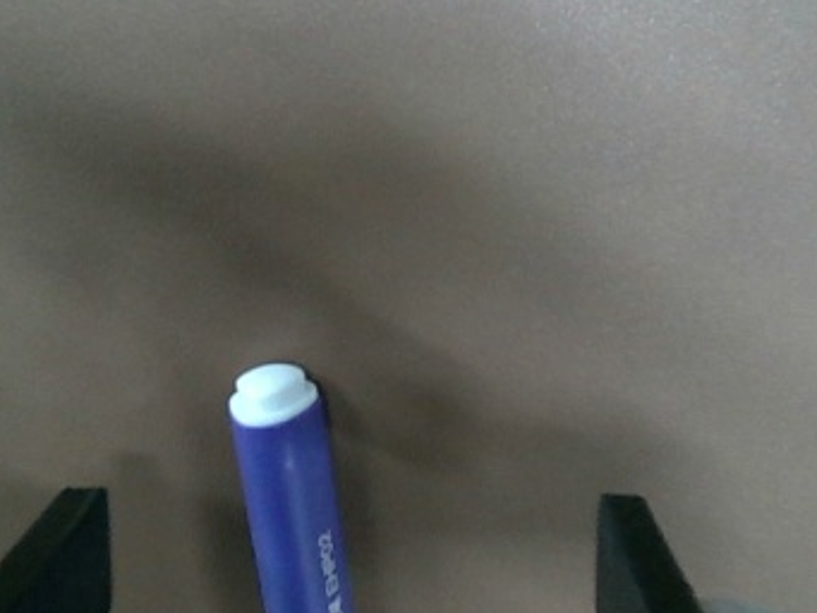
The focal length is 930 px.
finger alignment to the purple pen at pixel (274, 403): 0.012 m to the left, 0.025 m up
